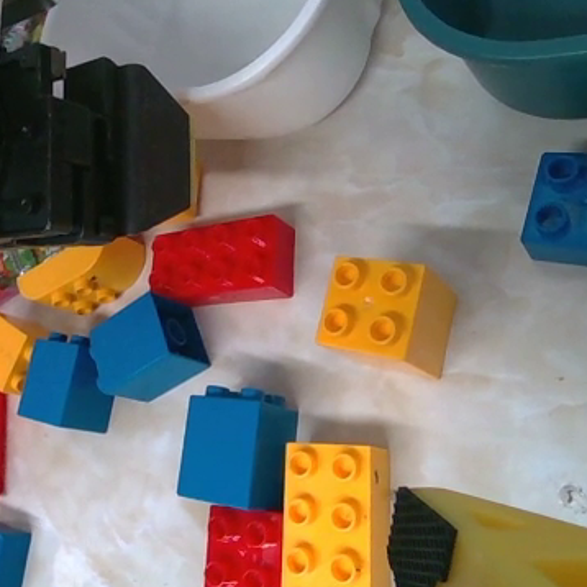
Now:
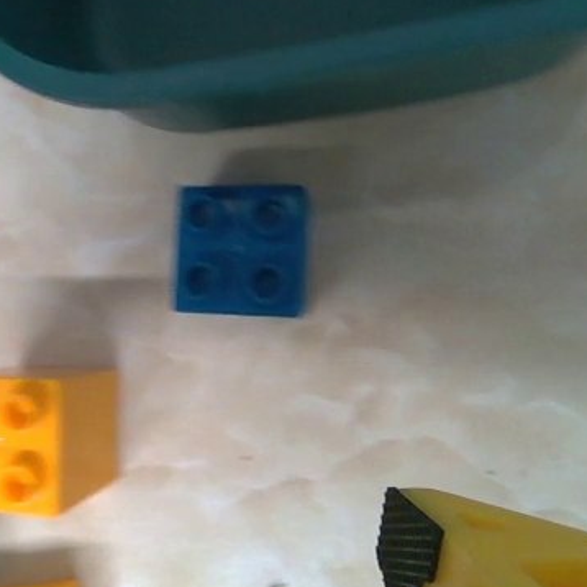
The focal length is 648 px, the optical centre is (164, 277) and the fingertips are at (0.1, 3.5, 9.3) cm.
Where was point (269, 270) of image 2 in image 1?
out of view
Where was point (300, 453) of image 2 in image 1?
out of view
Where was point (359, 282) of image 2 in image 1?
out of view
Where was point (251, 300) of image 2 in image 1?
out of view
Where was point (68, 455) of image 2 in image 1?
[419, 323]
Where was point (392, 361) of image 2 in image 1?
out of view
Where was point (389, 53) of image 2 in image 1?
out of view
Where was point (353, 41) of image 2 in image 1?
out of view
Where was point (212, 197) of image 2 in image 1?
[572, 157]
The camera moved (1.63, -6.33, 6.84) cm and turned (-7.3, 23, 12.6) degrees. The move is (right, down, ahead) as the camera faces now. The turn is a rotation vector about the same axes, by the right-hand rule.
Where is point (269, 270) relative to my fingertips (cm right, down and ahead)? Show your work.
Match in image 1: out of view, so can't triangulate
Depth: about 15.3 cm
Right of the camera = (x - centre x) * depth / focal length = (269 - 164) * 15.3 / 648 = 2.5 cm
Down from the camera = (y - centre y) * depth / focal length = (270 - 277) * 15.3 / 648 = -0.2 cm
Offset = (right, down, depth) - fingertips = (2.5, -0.2, 15.3) - (0.1, 3.5, 9.3) = (2.4, -3.7, 6.0) cm
Between the fingers? no
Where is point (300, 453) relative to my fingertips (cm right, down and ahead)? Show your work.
Match in image 1: out of view, so can't triangulate
Depth: about 16.7 cm
Right of the camera = (x - centre x) * depth / focal length = (300 - 164) * 16.7 / 648 = 3.5 cm
Down from the camera = (y - centre y) * depth / focal length = (453 - 277) * 16.7 / 648 = 4.5 cm
Offset = (right, down, depth) - fingertips = (3.5, 4.5, 16.7) - (0.1, 3.5, 9.3) = (3.4, 1.0, 7.4) cm
Between the fingers? no
